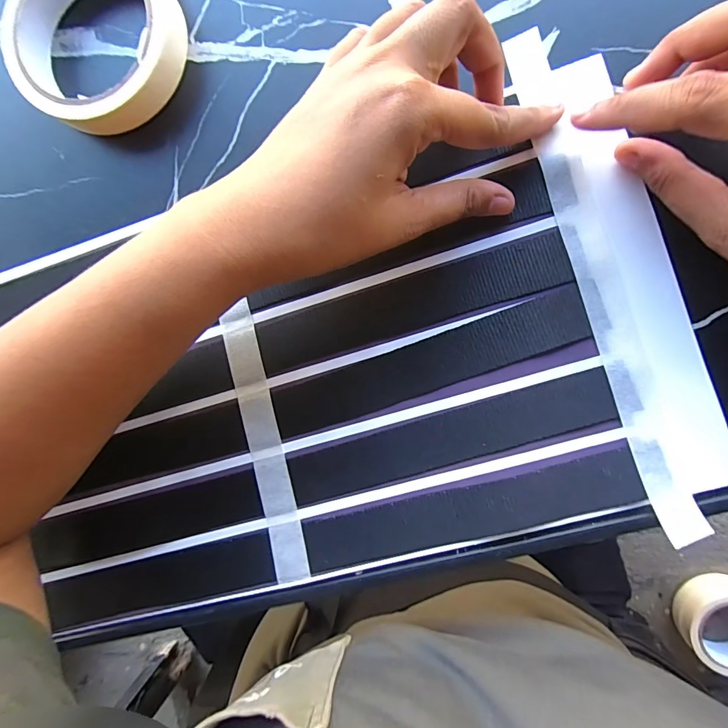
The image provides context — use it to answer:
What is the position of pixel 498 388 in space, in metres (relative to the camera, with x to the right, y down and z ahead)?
(0.067, 0.011, 0.201)

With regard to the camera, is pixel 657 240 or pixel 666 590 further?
pixel 666 590

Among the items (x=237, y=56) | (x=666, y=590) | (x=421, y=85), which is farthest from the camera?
(x=666, y=590)

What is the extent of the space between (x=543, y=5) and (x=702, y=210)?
4.93 inches

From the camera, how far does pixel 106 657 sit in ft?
2.324

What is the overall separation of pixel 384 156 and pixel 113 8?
8.34 inches

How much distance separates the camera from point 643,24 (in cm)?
16.9

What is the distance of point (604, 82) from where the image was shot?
17.5 centimetres

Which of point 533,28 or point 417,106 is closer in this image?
point 417,106

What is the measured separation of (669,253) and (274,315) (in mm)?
196

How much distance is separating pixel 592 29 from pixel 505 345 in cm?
15.8

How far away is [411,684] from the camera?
8.03 inches

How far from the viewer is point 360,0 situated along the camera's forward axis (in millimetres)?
193

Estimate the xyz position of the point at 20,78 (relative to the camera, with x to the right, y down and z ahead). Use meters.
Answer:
(-0.182, -0.153, 0.214)

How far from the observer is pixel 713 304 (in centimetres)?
17.9

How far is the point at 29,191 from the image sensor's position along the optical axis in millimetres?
242

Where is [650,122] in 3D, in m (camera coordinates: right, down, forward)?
(0.109, -0.092, 0.140)

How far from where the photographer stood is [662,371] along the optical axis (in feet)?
0.609

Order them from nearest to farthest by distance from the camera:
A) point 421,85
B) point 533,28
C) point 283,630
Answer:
1. point 421,85
2. point 533,28
3. point 283,630

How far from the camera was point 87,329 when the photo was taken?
159 mm

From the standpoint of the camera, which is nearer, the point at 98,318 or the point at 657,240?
the point at 98,318

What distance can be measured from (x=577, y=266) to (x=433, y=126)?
98mm

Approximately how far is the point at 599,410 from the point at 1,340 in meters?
0.254
